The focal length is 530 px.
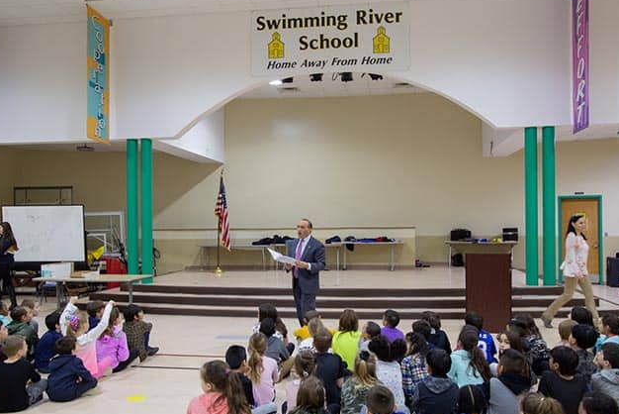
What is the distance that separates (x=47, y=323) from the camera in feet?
17.0

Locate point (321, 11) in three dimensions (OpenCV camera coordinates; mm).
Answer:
(224, -3532, 9644)

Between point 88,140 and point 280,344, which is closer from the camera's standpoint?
point 280,344

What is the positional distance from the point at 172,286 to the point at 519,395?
7732 millimetres

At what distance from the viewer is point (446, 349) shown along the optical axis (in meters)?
4.45

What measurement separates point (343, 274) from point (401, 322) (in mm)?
3780

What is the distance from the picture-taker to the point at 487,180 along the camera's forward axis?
45.3 ft

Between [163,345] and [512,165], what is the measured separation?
34.0 ft

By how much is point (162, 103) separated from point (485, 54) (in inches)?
236

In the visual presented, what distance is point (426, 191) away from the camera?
46.2 ft

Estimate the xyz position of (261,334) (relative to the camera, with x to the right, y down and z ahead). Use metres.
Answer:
(-0.37, 0.99, 4.09)

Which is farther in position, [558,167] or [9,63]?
[558,167]

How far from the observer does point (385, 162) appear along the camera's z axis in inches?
561

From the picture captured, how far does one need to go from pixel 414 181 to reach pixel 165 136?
6.85 metres

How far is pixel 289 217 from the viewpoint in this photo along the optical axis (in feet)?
47.5

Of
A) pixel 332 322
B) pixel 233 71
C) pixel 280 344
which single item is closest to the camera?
pixel 280 344

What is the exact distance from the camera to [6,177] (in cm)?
1396

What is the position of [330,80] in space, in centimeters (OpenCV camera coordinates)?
(51, -303, 1280)

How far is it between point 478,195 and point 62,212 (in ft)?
32.5

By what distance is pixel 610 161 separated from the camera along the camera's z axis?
507 inches

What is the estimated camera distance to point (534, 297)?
8.73 metres

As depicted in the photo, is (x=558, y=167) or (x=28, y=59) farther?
(x=558, y=167)

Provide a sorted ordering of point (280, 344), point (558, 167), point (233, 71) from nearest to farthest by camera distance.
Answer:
point (280, 344) < point (233, 71) < point (558, 167)
